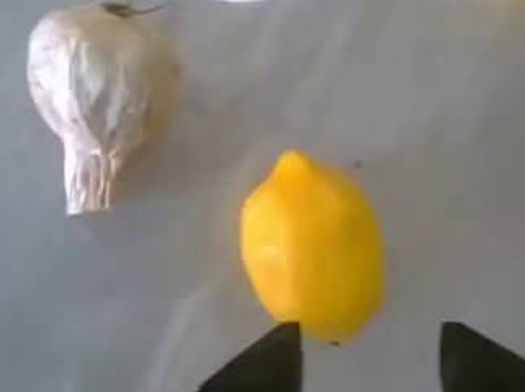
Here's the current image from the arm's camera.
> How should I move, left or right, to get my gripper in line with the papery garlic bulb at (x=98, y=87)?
For the papery garlic bulb at (x=98, y=87), it's left.
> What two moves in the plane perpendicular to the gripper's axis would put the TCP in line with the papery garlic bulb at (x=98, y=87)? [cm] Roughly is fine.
Go 8 cm to the left and 5 cm up.
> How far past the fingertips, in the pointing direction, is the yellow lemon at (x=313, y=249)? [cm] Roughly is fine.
Close to 7 cm.
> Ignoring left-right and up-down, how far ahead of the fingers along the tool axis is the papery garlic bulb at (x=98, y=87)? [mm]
About 63 mm, forward only.
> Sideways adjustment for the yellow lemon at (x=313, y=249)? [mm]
I'd say 15 mm to the left.
